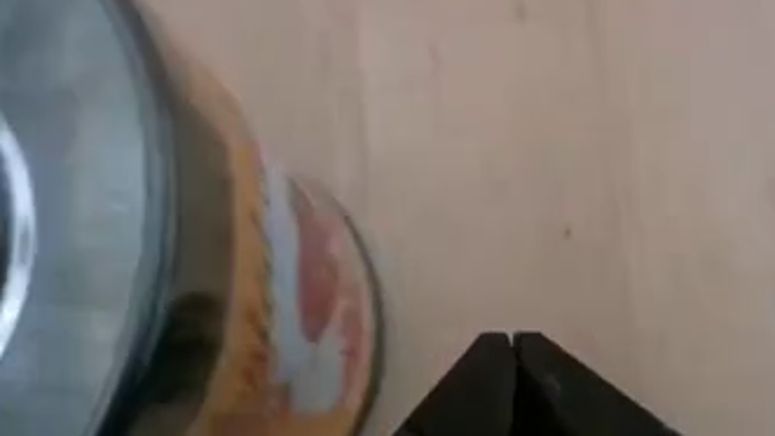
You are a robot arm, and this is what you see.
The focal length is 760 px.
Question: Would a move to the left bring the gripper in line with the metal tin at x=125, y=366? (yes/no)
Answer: Yes

